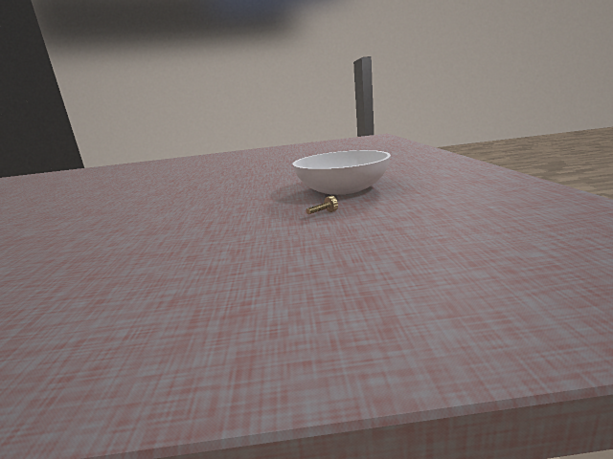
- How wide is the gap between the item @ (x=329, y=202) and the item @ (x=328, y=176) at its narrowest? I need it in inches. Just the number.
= 1.1
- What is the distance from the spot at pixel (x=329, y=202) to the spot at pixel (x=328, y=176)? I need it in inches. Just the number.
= 1.4
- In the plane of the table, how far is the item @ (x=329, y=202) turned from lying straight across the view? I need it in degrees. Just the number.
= 36
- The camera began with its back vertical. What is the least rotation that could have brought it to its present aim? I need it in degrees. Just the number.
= 20
